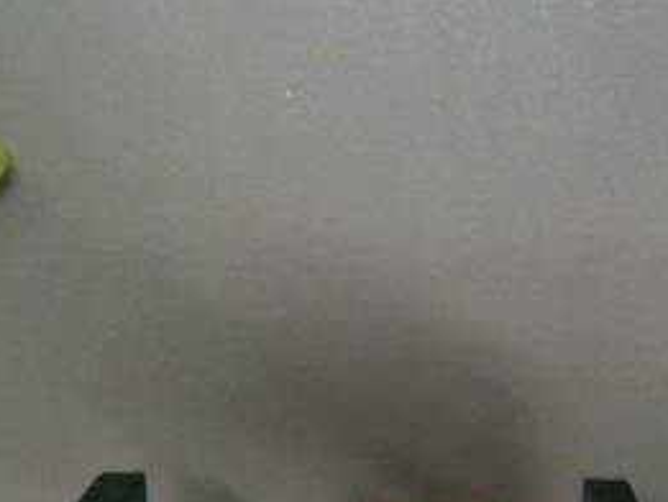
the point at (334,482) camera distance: 0.18 meters
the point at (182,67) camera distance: 0.18 meters
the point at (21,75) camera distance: 0.18 meters
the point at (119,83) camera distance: 0.18 meters
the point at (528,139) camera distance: 0.17 meters
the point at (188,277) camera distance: 0.18 meters
